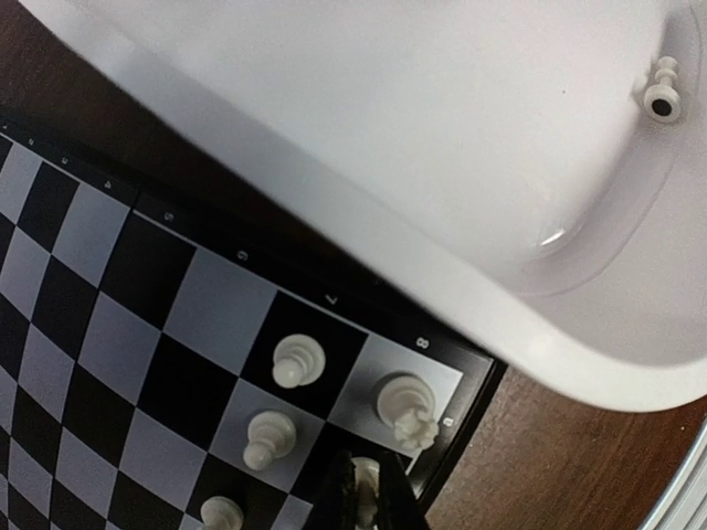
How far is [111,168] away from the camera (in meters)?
0.117

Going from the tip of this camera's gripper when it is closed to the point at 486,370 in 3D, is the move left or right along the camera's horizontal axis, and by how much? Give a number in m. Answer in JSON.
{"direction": "right", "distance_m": 0.039}

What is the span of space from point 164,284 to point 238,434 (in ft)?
0.185

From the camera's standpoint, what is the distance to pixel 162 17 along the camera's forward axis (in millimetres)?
133

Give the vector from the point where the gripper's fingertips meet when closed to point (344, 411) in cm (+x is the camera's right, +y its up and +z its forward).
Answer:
(-0.7, 1.0, 1.9)

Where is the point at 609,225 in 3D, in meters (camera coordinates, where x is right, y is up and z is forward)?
(0.095, 0.019, 0.121)

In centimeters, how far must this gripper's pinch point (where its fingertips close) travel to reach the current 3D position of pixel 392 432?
2.1

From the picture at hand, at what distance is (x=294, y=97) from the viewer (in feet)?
0.429

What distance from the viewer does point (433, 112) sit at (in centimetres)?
13.0

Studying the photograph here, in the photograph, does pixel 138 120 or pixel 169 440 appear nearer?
pixel 169 440

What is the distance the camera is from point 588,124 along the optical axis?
0.426 ft

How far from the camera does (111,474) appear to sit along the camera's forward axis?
111mm

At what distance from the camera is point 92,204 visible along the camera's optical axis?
11.6 centimetres

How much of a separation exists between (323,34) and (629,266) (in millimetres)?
147

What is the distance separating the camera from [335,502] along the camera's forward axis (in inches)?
2.66

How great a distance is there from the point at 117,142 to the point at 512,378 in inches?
7.48

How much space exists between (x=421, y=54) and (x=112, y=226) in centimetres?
13.7

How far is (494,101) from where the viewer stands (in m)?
0.130

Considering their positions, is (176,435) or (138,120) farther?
(138,120)

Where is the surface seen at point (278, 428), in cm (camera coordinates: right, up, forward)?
(-2.6, -4.7, 10.6)

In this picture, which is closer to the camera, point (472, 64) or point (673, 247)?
point (673, 247)

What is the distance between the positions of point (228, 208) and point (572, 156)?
0.136m

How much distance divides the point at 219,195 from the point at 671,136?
0.639 feet

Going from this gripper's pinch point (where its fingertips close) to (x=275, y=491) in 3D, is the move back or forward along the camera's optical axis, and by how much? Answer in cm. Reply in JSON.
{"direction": "forward", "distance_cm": 1.8}

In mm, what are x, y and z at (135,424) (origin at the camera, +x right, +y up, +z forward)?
(-84, -54, 112)
